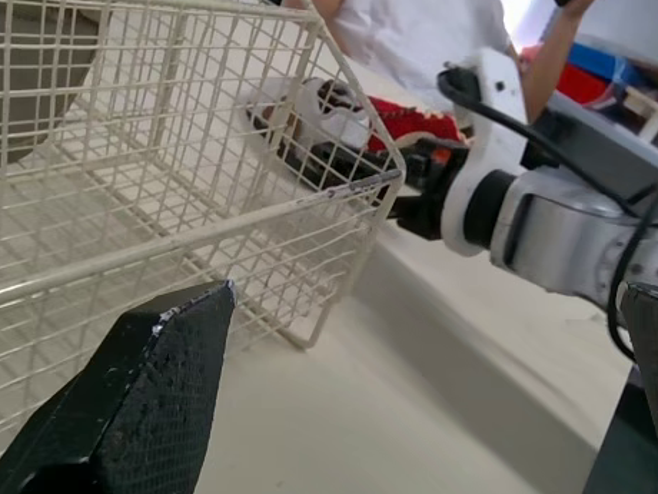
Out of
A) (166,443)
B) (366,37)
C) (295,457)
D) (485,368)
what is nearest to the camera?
(166,443)

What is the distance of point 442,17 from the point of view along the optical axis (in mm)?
1042

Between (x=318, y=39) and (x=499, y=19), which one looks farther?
(x=499, y=19)

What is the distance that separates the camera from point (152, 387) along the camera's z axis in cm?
6.9

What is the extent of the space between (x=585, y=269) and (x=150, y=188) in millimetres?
257

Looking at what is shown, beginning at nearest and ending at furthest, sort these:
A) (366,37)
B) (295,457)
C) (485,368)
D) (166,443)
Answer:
(166,443) → (295,457) → (485,368) → (366,37)

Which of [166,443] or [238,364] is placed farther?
[238,364]

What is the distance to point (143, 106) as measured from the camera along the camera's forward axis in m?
0.363

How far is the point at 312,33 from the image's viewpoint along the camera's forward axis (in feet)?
0.833

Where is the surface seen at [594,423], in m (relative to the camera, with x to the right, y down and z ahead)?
(0.163, 0.108, 0.331)

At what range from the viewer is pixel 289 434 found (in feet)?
0.811

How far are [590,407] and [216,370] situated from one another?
0.319 metres

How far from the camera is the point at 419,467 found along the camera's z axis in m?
0.258

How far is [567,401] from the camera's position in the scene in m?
0.337

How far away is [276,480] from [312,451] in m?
0.024

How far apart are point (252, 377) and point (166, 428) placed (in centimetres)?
19.8

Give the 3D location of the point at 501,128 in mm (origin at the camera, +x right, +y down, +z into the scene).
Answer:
(108, -75, 347)

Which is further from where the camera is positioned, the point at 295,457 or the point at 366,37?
the point at 366,37

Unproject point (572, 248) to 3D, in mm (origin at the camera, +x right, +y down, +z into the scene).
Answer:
(138, 0, 308)

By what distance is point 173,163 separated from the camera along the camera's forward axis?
0.352 meters

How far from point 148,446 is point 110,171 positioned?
0.308 metres

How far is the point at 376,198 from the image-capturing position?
9.93 inches

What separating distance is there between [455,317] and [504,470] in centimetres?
11.1
